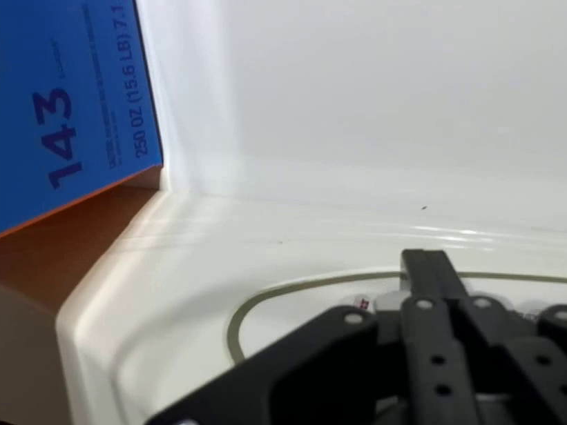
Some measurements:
Query: What's the distance to point (99, 34) from the camera position? Tell me briefly.
Result: By my estimate, point (99, 34) is 23.9 cm from the camera.
Query: Point (521, 248) — depth? Answer in a sentence.
Result: The estimated depth of point (521, 248) from the camera is 21.7 cm.
Query: Depth to point (411, 189), please. Answer in a sentence.
Result: In this image, the depth of point (411, 189) is roughly 23.8 cm.
Query: Which is nearer in depth, point (10, 23) or point (173, 1)? Answer in a sentence.
Result: For point (10, 23) versus point (173, 1), closer to the camera is point (10, 23).
Query: Which is further off, point (214, 355) or point (114, 240)? Answer in a sentence.
Result: From the camera's viewpoint, the farther of point (214, 355) and point (114, 240) is point (114, 240).
